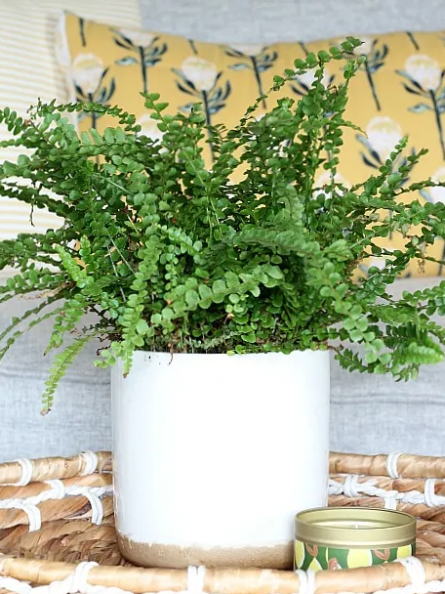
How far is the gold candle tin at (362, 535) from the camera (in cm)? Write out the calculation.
Edge pixels: (293, 540), (416, 536)
Real span: about 8.3 cm
Span in pixels = sqrt((416 - 293)^2 + (540 - 536)^2) = 123 px
Focal length: about 970 px
Depth = focal length * real span / span in pixels = 970 * 8.3 / 123 = 65.5 cm
